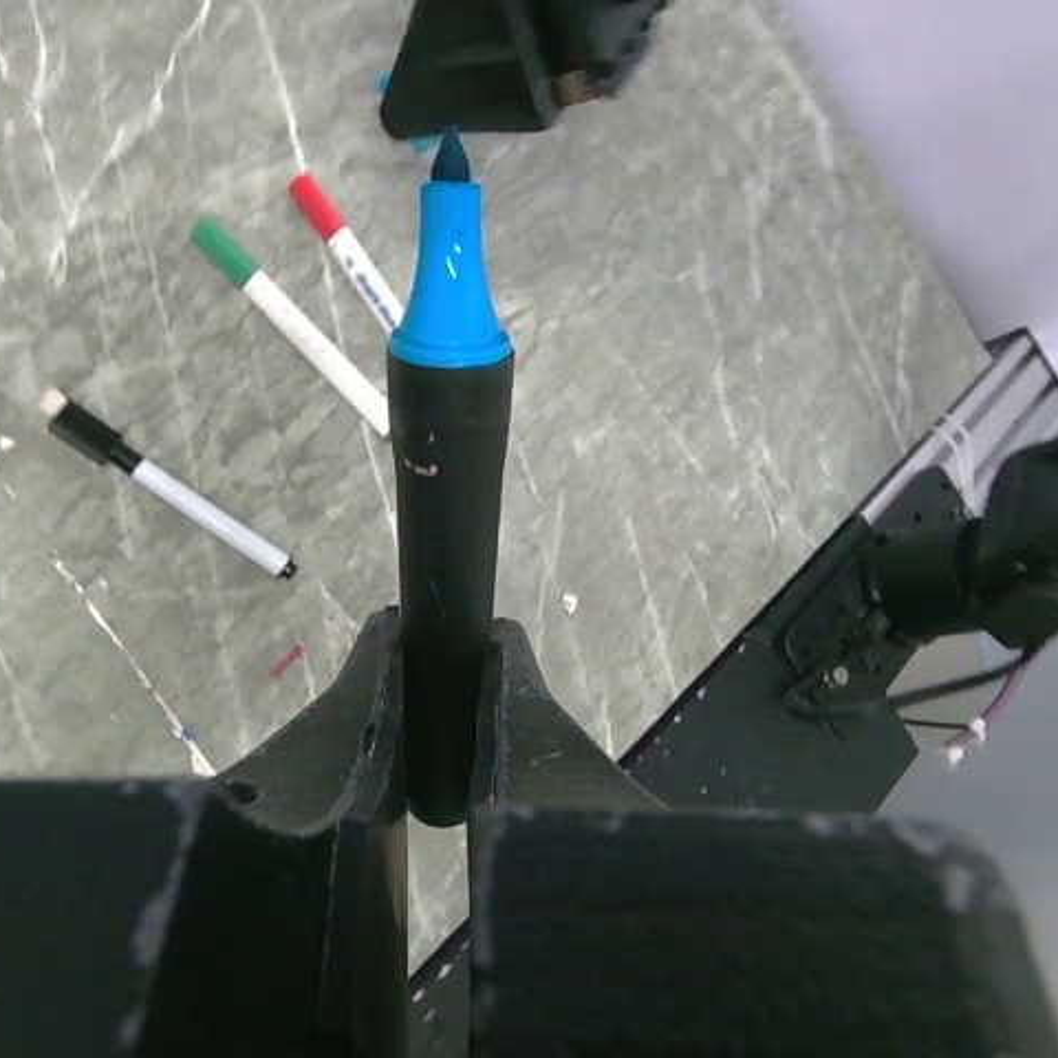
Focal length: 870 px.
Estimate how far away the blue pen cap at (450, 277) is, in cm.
11.0
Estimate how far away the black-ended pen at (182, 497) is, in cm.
32.3
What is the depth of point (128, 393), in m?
0.34
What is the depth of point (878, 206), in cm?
60.7
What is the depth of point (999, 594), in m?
0.41
